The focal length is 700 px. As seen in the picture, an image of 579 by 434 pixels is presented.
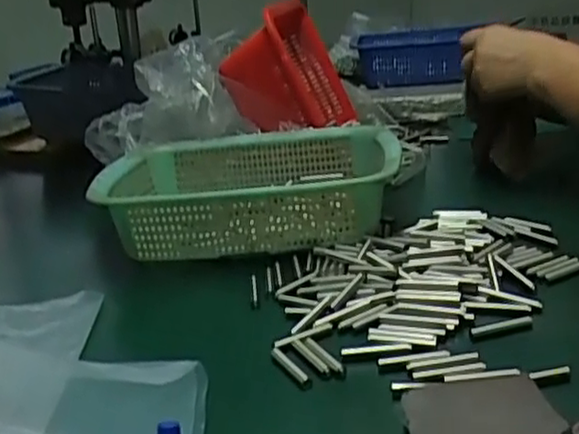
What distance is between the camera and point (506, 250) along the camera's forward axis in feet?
2.003

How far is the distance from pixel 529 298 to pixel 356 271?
13.8 cm

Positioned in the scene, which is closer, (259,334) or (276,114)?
(259,334)

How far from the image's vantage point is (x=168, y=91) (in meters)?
0.853

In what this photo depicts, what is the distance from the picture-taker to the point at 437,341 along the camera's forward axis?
49.4 centimetres

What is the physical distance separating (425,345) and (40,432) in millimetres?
254

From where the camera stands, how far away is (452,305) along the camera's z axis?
530mm

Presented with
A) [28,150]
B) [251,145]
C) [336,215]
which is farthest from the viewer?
[28,150]

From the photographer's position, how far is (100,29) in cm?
142.8

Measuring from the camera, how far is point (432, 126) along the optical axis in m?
1.179

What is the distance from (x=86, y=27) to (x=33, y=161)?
0.392m

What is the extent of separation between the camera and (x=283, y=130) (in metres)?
0.841

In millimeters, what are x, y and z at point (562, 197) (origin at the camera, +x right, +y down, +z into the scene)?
(327, -24, 833)

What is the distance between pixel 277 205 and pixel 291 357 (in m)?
0.181

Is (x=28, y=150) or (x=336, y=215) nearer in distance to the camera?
(x=336, y=215)

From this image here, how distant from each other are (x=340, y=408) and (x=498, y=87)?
0.479 m

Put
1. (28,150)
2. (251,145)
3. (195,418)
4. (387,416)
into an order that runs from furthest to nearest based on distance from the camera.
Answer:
(28,150) > (251,145) > (387,416) > (195,418)

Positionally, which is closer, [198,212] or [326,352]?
[326,352]

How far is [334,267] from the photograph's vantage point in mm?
602

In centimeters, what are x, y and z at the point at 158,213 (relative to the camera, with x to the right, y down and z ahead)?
(-12.1, -0.3, 65.1)

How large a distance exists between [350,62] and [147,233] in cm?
123.2

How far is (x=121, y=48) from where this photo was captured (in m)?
1.452

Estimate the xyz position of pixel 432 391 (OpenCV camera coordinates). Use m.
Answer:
(0.079, 0.097, 0.387)
